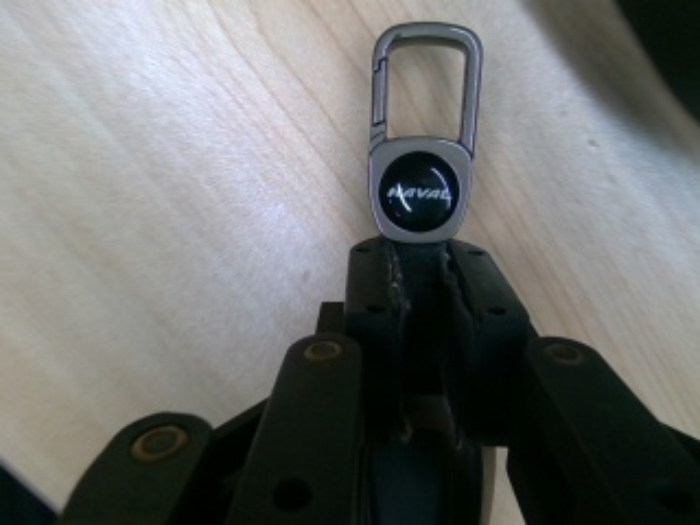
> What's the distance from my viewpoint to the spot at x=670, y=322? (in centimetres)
11.4
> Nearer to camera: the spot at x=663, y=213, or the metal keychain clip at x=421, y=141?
metal keychain clip at x=421, y=141
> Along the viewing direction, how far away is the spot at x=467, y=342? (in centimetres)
7.5
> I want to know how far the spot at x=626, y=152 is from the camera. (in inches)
4.1
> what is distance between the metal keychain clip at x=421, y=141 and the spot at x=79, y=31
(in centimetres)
8.2
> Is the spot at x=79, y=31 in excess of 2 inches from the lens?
Yes
